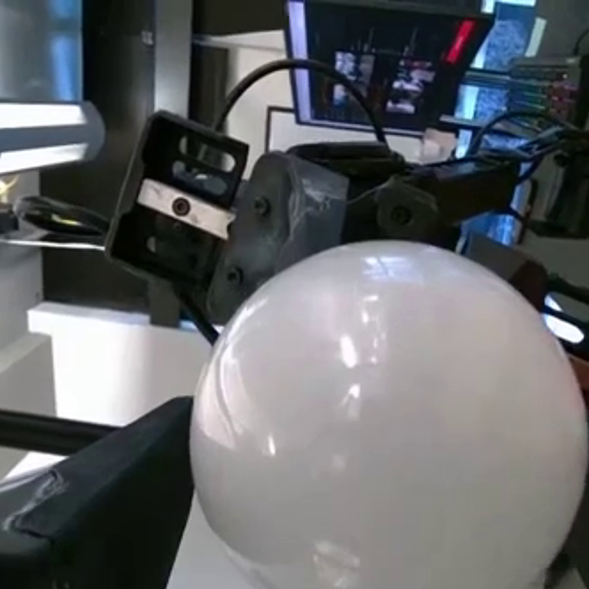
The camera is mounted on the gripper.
- Are my fingertips within 0.02 m of the white globe seen at column 387, row 446?
- no
